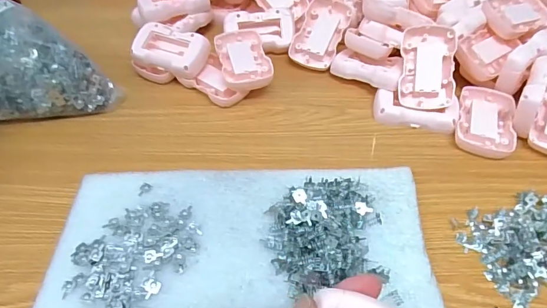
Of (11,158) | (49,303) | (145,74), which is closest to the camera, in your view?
(49,303)

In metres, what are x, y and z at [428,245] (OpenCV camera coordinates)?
(0.131, 0.077, 0.340)

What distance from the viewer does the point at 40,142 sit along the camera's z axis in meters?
0.42

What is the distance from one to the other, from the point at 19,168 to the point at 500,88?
1.659 feet

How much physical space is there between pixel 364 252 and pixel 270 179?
0.11 m

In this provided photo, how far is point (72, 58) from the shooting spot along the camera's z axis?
414mm

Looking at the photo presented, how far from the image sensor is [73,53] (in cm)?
41.4

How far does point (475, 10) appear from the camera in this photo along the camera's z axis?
465 mm

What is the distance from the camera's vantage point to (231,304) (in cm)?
30.3

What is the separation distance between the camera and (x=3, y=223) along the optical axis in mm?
360

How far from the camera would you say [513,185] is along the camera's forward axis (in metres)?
0.38

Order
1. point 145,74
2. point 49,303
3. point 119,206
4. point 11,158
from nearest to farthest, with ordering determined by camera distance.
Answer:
1. point 49,303
2. point 119,206
3. point 11,158
4. point 145,74

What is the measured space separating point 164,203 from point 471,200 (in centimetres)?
27.8

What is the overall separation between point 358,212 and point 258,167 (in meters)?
0.11

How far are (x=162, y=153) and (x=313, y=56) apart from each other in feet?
0.70

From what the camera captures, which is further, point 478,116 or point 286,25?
point 286,25

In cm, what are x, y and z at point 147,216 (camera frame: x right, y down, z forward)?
(-11.0, 5.5, 35.0)

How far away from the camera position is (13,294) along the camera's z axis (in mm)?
321

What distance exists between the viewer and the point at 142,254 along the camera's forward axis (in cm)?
32.7

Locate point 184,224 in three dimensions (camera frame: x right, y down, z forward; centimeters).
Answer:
(-7.6, 6.0, 34.3)

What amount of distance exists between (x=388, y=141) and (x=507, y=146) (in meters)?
0.11

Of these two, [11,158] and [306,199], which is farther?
[11,158]

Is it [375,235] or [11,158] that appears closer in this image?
[375,235]
